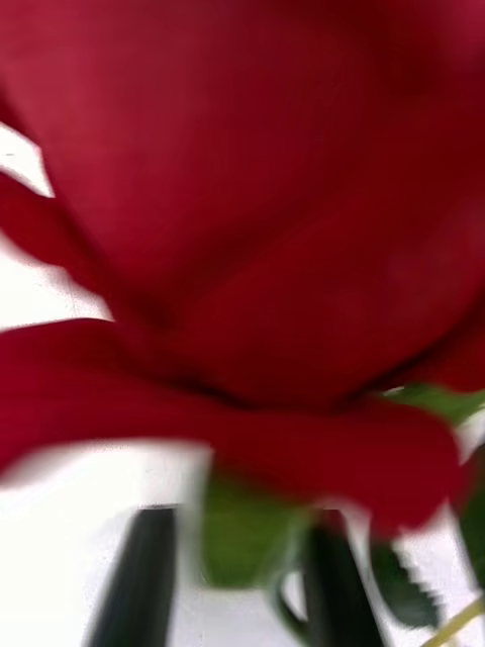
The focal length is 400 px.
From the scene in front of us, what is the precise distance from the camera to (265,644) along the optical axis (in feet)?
0.376

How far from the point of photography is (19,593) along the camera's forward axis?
0.105 metres

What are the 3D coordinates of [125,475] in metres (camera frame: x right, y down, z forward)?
(-0.029, 0.039, 0.101)

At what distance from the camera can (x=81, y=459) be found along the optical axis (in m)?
0.099

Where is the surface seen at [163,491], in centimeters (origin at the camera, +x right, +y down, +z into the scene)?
(-2.0, 4.3, 10.1)

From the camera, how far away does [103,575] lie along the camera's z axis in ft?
0.349

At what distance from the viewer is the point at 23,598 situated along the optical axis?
106 mm

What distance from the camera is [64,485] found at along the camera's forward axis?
0.328ft

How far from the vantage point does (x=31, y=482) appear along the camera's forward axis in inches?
3.91

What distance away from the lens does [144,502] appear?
0.103 m

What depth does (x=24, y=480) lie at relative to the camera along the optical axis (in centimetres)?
9.9

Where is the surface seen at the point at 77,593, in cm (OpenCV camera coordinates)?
(-4.4, 7.4, 10.7)
